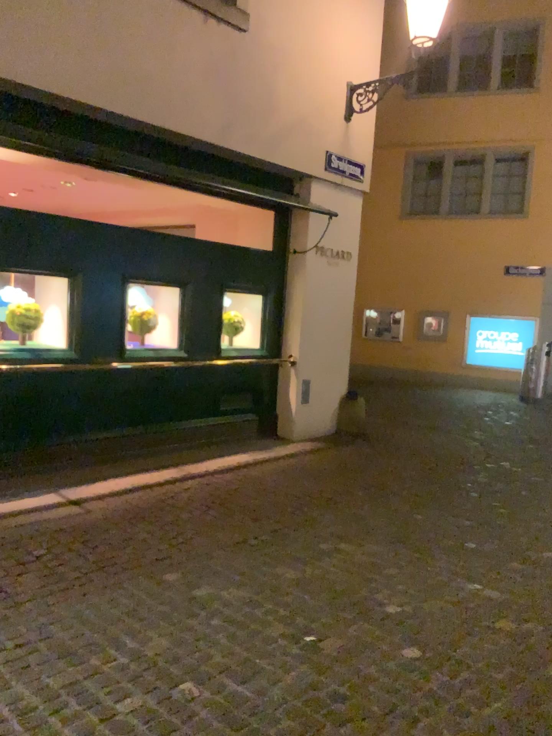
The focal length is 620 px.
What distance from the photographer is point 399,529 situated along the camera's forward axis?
4.45 metres

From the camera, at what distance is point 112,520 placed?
4.32 meters

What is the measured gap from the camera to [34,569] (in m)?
3.52

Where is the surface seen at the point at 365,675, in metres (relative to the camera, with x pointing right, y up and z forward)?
(0.38, -1.34, 2.62)

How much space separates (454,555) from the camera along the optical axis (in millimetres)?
3998

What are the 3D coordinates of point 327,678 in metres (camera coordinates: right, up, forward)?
(0.22, -1.33, 2.58)

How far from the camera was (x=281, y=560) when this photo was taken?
12.5ft

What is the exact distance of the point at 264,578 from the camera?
3.55 meters

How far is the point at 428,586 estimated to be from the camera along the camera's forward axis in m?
3.52

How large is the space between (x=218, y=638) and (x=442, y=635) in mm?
1079

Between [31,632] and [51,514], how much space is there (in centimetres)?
153

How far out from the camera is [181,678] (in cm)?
254

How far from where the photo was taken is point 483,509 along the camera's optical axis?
4.93 m

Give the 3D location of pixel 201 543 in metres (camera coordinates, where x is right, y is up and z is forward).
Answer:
(-0.48, -1.20, 4.03)
